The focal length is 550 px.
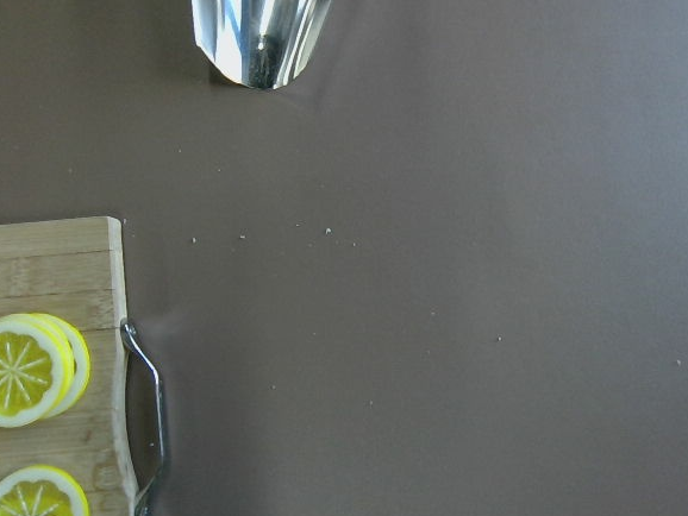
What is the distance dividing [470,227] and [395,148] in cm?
6.7

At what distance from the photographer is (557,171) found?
1.103 feet

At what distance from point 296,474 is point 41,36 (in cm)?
31.1

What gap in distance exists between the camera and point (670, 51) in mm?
340

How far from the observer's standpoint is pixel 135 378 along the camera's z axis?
328mm

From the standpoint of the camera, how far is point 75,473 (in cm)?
31.1

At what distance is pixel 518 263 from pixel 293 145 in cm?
15.5

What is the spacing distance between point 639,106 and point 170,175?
0.962 feet

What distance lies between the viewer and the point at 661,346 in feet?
1.080

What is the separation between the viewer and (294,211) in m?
0.336

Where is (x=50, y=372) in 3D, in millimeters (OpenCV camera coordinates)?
(-159, 62, 301)

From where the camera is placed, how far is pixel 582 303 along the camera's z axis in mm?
331

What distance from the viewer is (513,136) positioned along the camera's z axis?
338 mm

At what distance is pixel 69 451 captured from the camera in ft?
1.022

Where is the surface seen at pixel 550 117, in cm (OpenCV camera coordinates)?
(12.8, -8.7, 33.8)

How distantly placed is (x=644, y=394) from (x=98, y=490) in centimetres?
32.2

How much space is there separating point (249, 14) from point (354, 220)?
135mm

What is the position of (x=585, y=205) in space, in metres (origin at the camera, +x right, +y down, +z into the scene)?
(0.148, -0.033, 0.335)
